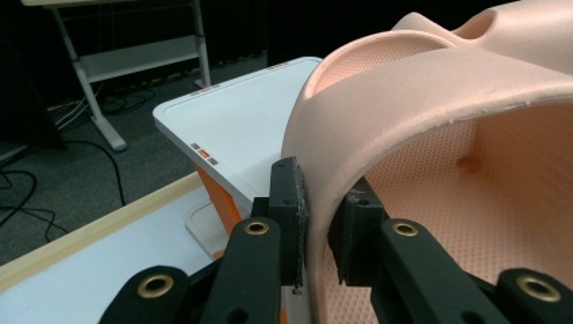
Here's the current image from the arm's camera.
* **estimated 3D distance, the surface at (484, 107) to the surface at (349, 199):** 40 mm
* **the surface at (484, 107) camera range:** 71 mm
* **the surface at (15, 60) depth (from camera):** 1103 mm
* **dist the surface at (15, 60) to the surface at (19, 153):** 634 mm
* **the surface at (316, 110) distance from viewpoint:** 109 mm
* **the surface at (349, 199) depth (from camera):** 77 mm
